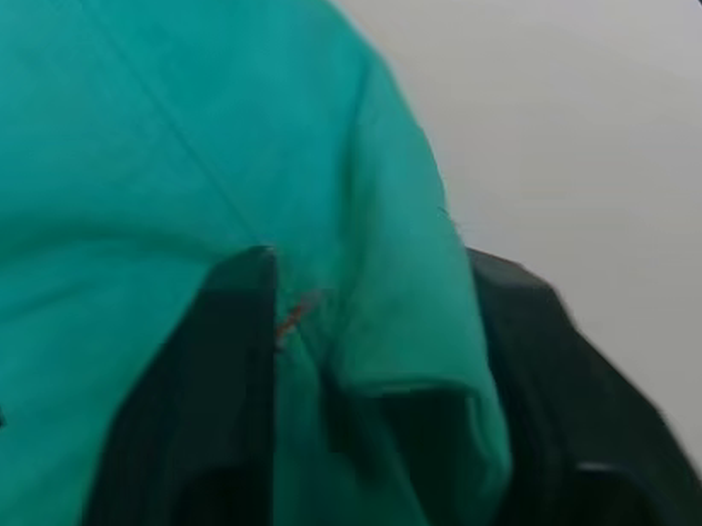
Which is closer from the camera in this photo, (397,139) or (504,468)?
(504,468)

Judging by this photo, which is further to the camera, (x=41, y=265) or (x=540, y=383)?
(x=41, y=265)

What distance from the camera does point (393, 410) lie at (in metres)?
0.075

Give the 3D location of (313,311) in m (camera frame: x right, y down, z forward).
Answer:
(-0.005, 0.007, 0.094)

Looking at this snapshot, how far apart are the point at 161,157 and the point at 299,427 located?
47mm

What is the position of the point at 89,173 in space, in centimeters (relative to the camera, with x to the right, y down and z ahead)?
(-4.0, -1.4, 9.9)

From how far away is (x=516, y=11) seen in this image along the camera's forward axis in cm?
11.5

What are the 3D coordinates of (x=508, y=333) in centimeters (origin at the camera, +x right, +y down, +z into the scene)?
(1.6, 0.7, 6.9)

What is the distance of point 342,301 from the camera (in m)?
0.089

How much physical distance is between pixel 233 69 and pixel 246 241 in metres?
0.028

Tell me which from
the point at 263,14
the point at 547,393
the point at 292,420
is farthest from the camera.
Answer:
the point at 263,14

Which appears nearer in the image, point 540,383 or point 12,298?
point 540,383

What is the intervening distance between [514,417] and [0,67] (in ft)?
0.313

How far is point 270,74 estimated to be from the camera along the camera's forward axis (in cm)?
10.4

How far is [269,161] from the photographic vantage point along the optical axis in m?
0.102

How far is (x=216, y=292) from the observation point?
0.245 feet

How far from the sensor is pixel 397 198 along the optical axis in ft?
0.299

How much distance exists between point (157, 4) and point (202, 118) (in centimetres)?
2.3

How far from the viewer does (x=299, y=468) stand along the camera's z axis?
0.277 feet

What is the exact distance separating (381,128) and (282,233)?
2.2 cm

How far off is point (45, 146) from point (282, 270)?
0.042 m

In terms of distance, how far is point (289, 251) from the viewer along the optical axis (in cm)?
10.0

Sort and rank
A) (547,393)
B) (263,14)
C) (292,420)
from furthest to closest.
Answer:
(263,14) → (292,420) → (547,393)
